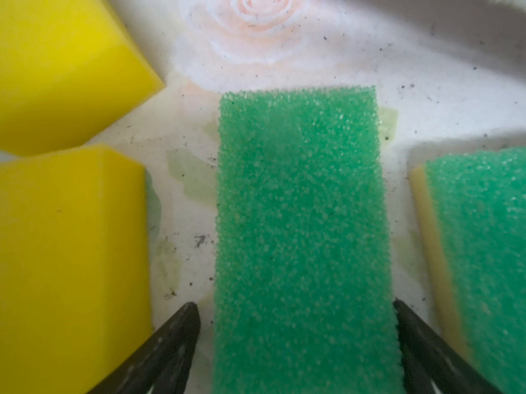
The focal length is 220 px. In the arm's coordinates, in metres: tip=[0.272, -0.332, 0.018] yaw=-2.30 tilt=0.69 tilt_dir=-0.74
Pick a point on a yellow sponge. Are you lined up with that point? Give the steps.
Yellow sponge: pixel (65, 255)
Spot straight below the gripper: (293, 318)
Error right in the picture ≈ -0.081 m
Error up in the picture ≈ 0.025 m
Picture right, in the arm's axes = (cos(yaw), sin(yaw)) = (cos(-2.30), sin(-2.30)) = (-0.666, -0.746)
Picture up, in the arm's axes = (-sin(yaw), cos(yaw)) = (0.746, -0.666)
Move = error right × picture right + error up × picture up = -0.081 × (-0.666, -0.746) + 0.025 × (0.746, -0.666) = (0.073, 0.044) m
New position = tip + move = (0.272, -0.332) + (0.073, 0.044) = (0.345, -0.288) m
Distance to move = √(0.073² + 0.044²) = 0.085 m
Lined up (within 0.02 m)? 0.085 ≥ 0.02, so no
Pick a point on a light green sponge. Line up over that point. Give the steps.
Light green sponge: pixel (301, 222)
Spot straight below the gripper: (293, 318)
Error right in the picture ≈ 0.003 m
Error up in the picture ≈ 0.037 m
Picture right, in the arm's axes = (cos(yaw), sin(yaw)) = (cos(-2.30), sin(-2.30)) = (-0.666, -0.746)
Picture up, in the arm's axes = (-sin(yaw), cos(yaw)) = (0.746, -0.666)
Move = error right × picture right + error up × picture up = 0.003 × (-0.666, -0.746) + 0.037 × (0.746, -0.666) = (0.026, -0.027) m
New position = tip + move = (0.272, -0.332) + (0.026, -0.027) = (0.298, -0.359) m
Distance to move = √(0.026² + (-0.027)²) = 0.037 m
Lined up already (within 0.02 m)? 0.037 ≥ 0.02, so no
